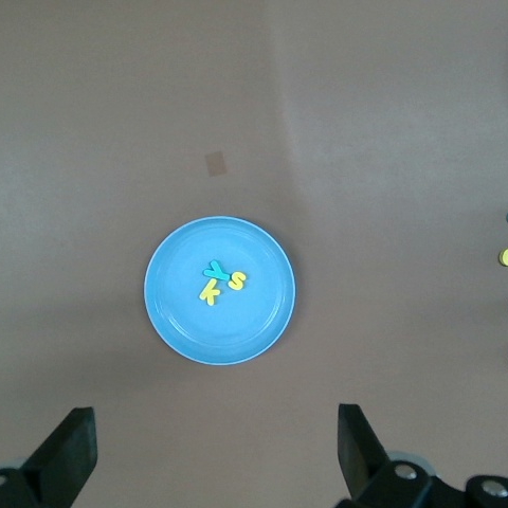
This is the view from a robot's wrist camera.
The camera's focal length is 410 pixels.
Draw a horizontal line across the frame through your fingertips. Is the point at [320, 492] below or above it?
below
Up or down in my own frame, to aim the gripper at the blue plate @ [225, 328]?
down
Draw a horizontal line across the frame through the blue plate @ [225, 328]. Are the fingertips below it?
yes
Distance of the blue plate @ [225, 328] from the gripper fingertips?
39.7 centimeters
